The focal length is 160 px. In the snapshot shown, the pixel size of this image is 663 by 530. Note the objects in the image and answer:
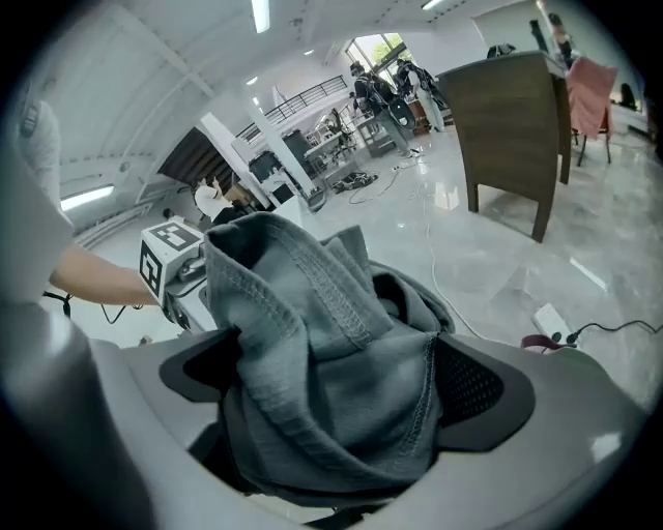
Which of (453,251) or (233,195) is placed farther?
(233,195)

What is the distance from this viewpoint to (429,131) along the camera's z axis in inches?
95.47

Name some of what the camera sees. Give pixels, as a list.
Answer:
- cloth [332, 362]

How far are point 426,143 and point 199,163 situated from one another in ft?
15.07

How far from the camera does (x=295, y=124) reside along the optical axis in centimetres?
531.3

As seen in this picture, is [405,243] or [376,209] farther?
[376,209]

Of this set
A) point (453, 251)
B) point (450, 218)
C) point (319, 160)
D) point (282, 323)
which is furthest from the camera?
point (319, 160)

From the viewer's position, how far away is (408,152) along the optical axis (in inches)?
77.25

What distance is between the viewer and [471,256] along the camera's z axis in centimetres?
58.1

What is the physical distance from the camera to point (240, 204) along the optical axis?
2.33m

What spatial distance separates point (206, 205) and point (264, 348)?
2361mm

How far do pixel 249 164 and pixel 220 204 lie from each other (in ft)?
4.44

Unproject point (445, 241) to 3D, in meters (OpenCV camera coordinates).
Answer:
(0.592, -0.096, 0.716)

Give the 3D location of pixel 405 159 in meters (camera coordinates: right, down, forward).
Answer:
(1.004, -1.385, 1.841)

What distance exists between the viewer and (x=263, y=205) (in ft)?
9.52

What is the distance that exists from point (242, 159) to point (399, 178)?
11.716 ft

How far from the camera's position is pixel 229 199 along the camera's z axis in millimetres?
2466

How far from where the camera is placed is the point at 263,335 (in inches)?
3.59
